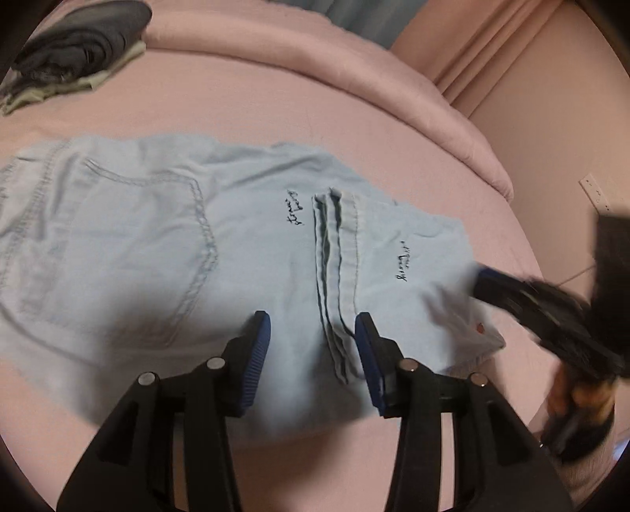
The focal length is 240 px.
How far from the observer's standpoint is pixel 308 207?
0.179 meters

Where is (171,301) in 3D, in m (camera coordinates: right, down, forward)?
(-0.079, 0.023, 0.113)

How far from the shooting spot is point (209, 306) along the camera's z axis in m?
0.122

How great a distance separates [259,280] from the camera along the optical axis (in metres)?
0.140

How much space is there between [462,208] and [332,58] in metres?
0.334

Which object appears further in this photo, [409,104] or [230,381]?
[409,104]

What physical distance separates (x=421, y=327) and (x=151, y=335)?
0.601ft

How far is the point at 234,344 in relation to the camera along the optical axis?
0.286 ft

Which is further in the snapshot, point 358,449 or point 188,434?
point 358,449

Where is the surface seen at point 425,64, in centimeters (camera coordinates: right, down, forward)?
(57.3, -102.4, 88.0)

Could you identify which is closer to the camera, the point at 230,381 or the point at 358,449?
the point at 230,381

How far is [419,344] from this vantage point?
163 mm

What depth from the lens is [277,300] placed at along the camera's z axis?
0.139m

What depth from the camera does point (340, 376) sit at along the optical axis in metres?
0.132

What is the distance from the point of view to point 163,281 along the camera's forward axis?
0.115 metres

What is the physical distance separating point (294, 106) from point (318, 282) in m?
0.230

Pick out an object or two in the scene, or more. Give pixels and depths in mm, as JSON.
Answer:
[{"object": "pants", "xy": [158, 244], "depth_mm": 121}, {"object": "bed", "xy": [276, 99], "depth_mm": 250}]

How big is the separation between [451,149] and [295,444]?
609 millimetres
